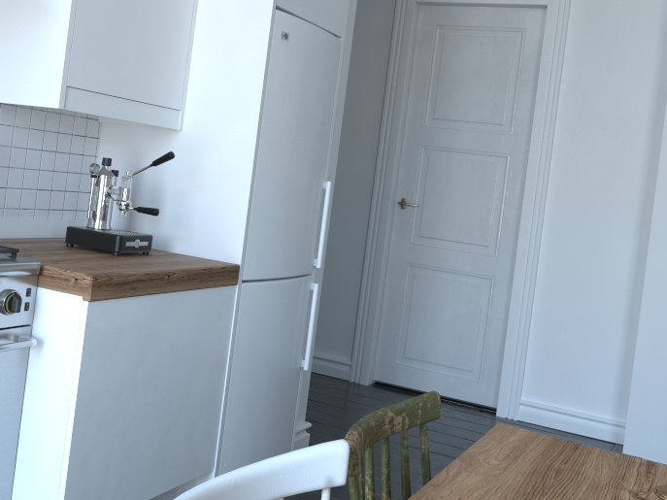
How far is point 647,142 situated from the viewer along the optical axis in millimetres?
4590

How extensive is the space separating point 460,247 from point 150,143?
2413mm

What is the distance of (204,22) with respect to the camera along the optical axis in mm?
3097

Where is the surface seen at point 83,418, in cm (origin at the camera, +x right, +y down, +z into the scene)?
(-69, 47, 242)

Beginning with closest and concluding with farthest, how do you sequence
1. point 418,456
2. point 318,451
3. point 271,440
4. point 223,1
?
1. point 318,451
2. point 223,1
3. point 271,440
4. point 418,456

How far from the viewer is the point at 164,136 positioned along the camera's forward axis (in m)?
3.18

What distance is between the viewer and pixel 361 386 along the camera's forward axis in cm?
523

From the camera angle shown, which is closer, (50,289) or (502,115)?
(50,289)

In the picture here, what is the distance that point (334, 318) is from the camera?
5.39 metres

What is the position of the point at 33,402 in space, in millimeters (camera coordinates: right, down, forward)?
(-841, 425, 2433)

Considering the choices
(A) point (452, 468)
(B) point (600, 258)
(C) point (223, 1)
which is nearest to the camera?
(A) point (452, 468)

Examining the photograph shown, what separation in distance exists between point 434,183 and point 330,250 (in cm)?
79

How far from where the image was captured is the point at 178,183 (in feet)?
10.4

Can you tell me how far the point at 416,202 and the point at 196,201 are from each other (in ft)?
7.59

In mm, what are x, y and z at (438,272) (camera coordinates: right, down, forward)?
(629, 131, 5163)

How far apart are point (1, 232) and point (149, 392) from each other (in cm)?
80

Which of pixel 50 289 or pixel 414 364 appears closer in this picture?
pixel 50 289

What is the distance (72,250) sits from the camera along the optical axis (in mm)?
2860

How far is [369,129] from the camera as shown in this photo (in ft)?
17.3

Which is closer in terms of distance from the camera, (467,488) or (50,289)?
(467,488)

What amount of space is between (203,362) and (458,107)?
2739mm

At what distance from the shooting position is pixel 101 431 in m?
2.50

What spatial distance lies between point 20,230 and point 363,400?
2473 mm
